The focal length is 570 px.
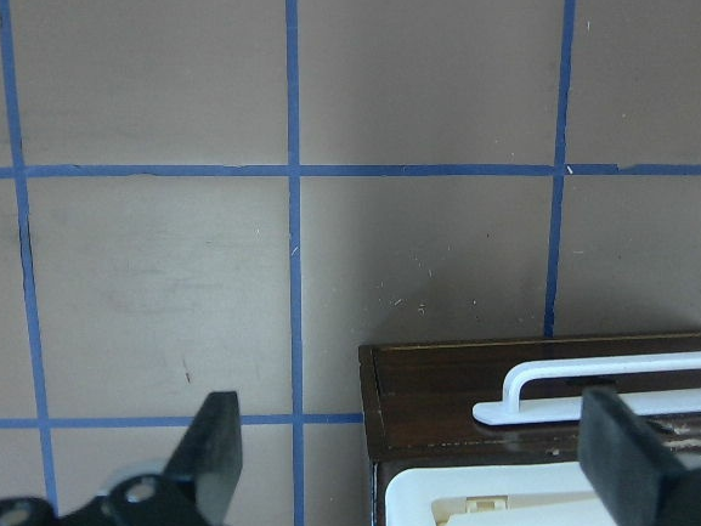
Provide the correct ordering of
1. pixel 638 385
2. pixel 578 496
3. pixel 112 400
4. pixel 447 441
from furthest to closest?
1. pixel 112 400
2. pixel 638 385
3. pixel 447 441
4. pixel 578 496

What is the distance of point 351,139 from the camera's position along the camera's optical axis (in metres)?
0.502

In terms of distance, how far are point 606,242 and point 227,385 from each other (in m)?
0.379

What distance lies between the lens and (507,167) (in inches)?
19.99

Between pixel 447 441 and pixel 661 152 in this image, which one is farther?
pixel 661 152

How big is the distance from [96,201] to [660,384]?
0.484 meters

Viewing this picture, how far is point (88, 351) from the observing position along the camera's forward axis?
0.531 m

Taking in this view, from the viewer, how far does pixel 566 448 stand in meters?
0.325

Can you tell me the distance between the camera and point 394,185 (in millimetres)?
509

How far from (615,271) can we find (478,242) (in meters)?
0.134

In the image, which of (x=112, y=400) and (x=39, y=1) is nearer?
(x=39, y=1)

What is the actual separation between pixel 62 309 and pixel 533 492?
0.431 m

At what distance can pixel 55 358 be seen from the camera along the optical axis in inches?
20.95

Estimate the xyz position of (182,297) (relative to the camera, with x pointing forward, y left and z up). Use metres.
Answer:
(0.524, 0.153, -0.031)

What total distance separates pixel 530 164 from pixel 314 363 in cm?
27.0

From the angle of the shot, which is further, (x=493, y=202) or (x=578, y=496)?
(x=493, y=202)

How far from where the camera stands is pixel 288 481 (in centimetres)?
55.5

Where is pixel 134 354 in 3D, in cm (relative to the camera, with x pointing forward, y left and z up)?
(53.2, 20.0, -8.4)

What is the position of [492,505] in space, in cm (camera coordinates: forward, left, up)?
(29.2, -7.3, -12.5)

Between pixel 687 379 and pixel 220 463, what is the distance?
1.319 feet

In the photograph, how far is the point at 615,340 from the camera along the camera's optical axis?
1.711 feet

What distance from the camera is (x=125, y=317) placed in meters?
0.526

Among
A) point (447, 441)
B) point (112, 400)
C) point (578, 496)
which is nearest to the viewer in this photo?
point (578, 496)
